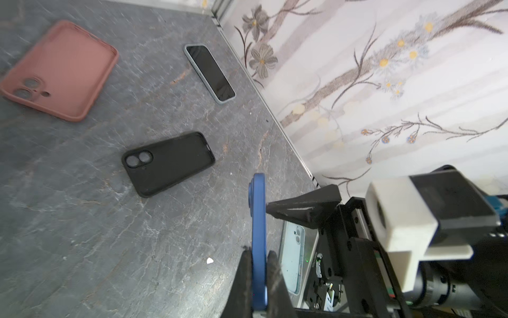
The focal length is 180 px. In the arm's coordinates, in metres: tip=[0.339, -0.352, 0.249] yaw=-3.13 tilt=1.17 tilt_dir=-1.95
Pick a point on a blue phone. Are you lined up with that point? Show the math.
Blue phone: pixel (258, 233)
Going straight down, the gripper lands at: (142, 269)
Offset right in the picture ≈ -0.006 m (measured in the arm's xy plane; from this camera angle, the point appears right of the landing spot)
Offset up in the picture ≈ 0.011 m
Picture right, in the arm's axes = (cos(yaw), sin(yaw)) = (cos(-3.13), sin(-3.13)) = (-1.000, -0.012)
Picture up, in the arm's axes = (-sin(yaw), cos(yaw)) = (0.012, -1.000)
Move = offset right × picture right + offset up × picture up = -0.006 × (-1.000, -0.012) + 0.011 × (0.012, -1.000) = (0.006, -0.011) m
Goal = tip + move = (0.339, -0.352) + (0.006, -0.011) = (0.345, -0.363) m
Distance to move = √(0.006² + (-0.011)²) = 0.013 m
Lined up (within 0.02 m)? 0.013 < 0.02, so yes
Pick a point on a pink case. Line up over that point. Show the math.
Pink case: pixel (60, 69)
Going straight down, the gripper lands at: (142, 269)
Offset right in the picture ≈ -0.175 m
Offset up in the picture ≈ 0.227 m
Picture right, in the arm's axes = (cos(yaw), sin(yaw)) = (cos(-3.13), sin(-3.13)) = (-1.000, -0.012)
Picture up, in the arm's axes = (-sin(yaw), cos(yaw)) = (0.012, -1.000)
Move = offset right × picture right + offset up × picture up = -0.175 × (-1.000, -0.012) + 0.227 × (0.012, -1.000) = (0.178, -0.225) m
Goal = tip + move = (0.339, -0.352) + (0.178, -0.225) = (0.517, -0.577) m
Distance to move = √(0.178² + (-0.225)²) = 0.287 m
Lined up before moving (within 0.02 m)? 0.287 ≥ 0.02, so no
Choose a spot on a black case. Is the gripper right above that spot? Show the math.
Black case: pixel (170, 162)
Going straight down, the gripper lands at: (142, 269)
Offset right in the picture ≈ -0.004 m
Offset up in the picture ≈ 0.152 m
Picture right, in the arm's axes = (cos(yaw), sin(yaw)) = (cos(-3.13), sin(-3.13)) = (-1.000, -0.012)
Picture up, in the arm's axes = (-sin(yaw), cos(yaw)) = (0.012, -1.000)
Move = offset right × picture right + offset up × picture up = -0.004 × (-1.000, -0.012) + 0.152 × (0.012, -1.000) = (0.006, -0.152) m
Goal = tip + move = (0.339, -0.352) + (0.006, -0.152) = (0.345, -0.504) m
Distance to move = √(0.006² + (-0.152)²) = 0.152 m
Lined up (within 0.02 m)? 0.152 ≥ 0.02, so no
